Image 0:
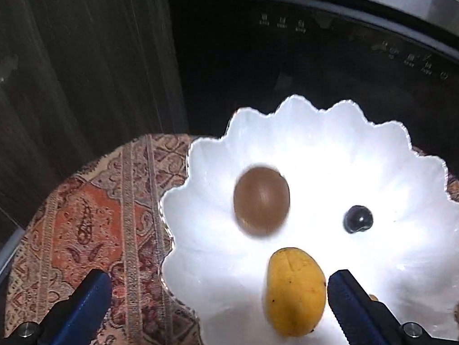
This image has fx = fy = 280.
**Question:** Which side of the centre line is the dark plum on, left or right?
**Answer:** right

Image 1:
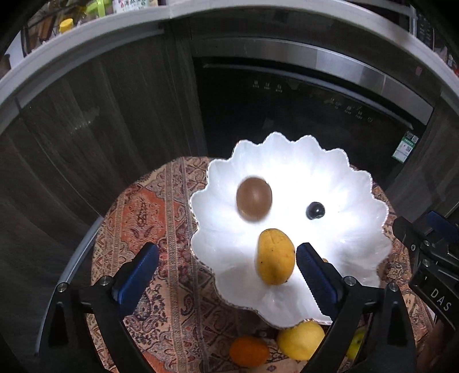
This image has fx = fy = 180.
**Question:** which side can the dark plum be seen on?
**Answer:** right

